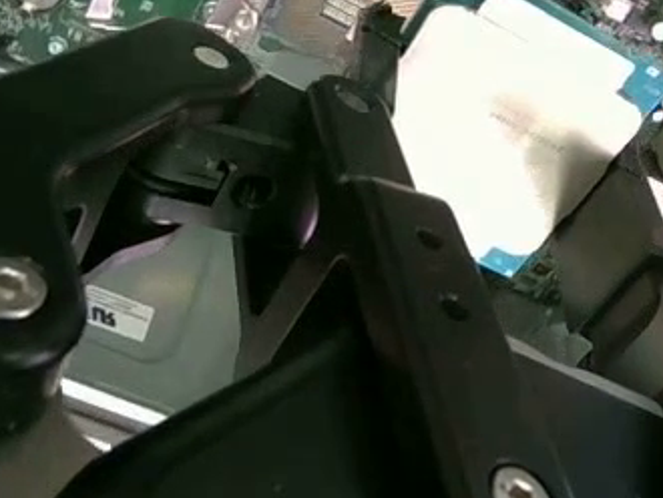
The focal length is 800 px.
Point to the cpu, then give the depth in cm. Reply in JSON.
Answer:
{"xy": [521, 125], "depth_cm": 13.9}

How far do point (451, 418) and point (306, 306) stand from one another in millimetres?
32

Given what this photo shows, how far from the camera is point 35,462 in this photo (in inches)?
2.71

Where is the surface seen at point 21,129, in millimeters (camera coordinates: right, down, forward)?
(-32, -12, 84)

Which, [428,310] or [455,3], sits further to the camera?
[455,3]

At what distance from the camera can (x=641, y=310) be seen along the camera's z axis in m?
0.12

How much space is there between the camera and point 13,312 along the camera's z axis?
2.64 inches

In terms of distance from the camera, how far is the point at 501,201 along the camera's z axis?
14.7 centimetres

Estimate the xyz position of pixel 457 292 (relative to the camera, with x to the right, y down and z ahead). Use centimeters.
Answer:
(1.3, 0.4, 8.3)

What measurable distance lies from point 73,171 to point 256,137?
0.03 metres

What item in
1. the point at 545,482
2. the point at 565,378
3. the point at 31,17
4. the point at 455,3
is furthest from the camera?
the point at 31,17

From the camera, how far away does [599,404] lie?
0.292ft

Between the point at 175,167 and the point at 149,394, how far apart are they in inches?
6.19

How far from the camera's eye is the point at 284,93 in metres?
0.12

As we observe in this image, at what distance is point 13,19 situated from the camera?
0.33 metres

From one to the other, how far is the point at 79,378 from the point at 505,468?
193 millimetres

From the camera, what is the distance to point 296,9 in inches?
12.28

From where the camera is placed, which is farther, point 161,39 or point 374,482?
point 161,39
